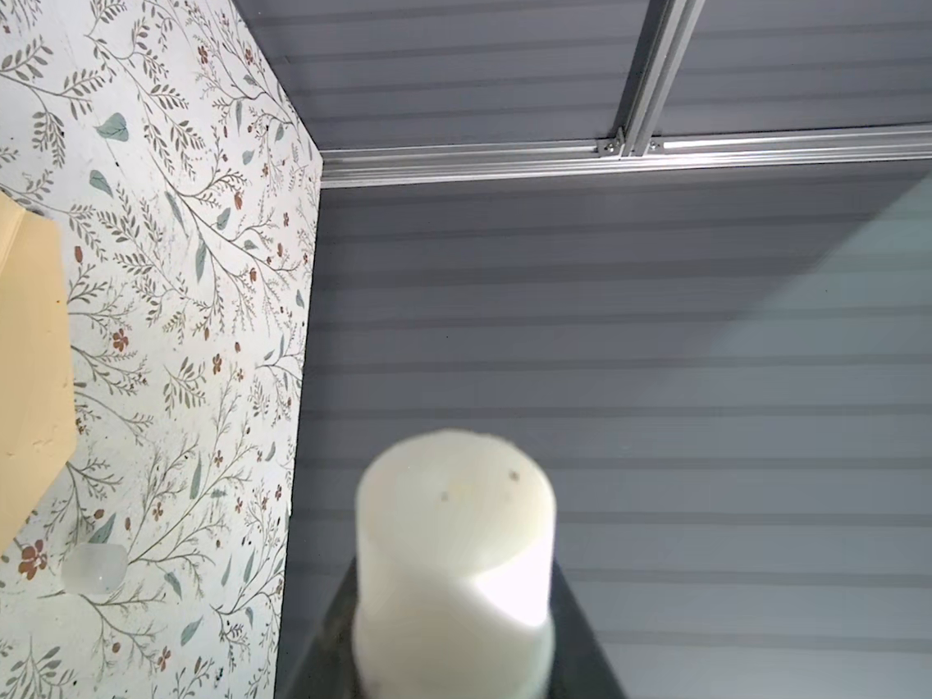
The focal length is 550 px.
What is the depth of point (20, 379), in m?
0.284
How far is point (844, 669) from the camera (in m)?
0.571
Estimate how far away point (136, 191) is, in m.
0.395
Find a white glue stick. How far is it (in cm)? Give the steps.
Position in the image: (456, 505)
Opposite edges: (357, 594), (548, 596)
Size in pixels = √((548 − 357)² + (596 − 594)²) = 191 px
Real size ≈ 2.3 cm
Distance from the camera = focal length × real size / size in pixels = 550 × 2.3 / 191 = 6.6 cm
